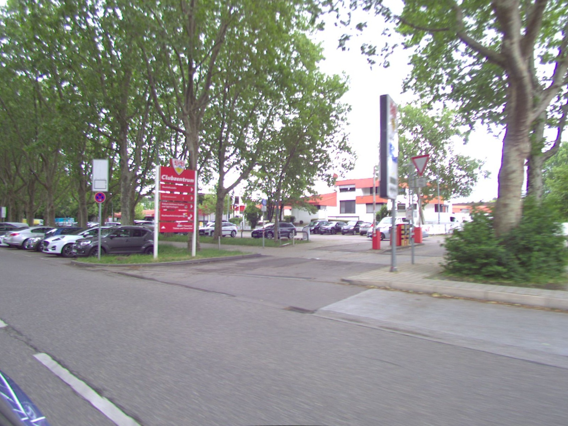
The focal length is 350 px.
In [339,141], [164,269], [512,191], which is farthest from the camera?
[339,141]

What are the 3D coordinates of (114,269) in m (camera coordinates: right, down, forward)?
(-5.96, 1.92, 12.53)

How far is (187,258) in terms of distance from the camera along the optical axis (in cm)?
1458

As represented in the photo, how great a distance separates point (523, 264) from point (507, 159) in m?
2.55

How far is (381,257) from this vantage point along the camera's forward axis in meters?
16.0

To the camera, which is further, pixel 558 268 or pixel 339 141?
pixel 339 141

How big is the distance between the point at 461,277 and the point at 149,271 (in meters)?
9.56

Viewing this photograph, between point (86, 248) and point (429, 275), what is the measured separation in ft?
45.2

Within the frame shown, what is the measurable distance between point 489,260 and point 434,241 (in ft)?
64.1

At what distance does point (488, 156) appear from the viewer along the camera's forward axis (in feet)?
117

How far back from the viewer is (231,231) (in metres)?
30.8

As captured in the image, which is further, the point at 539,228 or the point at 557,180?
the point at 557,180

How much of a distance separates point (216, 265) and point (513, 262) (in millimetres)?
9845

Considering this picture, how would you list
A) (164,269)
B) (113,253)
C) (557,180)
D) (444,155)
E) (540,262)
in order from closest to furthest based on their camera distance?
1. (540,262)
2. (164,269)
3. (113,253)
4. (444,155)
5. (557,180)

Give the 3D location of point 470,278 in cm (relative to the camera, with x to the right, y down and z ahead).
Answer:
(457, 157, 858)

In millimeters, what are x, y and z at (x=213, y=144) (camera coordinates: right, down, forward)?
(-7583, -7184, 38304)

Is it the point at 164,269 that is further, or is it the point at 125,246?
the point at 125,246

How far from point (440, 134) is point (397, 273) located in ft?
95.2

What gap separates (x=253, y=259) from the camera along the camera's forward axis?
15.9 metres

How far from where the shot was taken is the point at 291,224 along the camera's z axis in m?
48.5

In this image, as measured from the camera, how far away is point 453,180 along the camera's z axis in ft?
121

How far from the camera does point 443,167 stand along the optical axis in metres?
40.4

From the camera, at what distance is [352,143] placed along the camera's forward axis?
2377cm
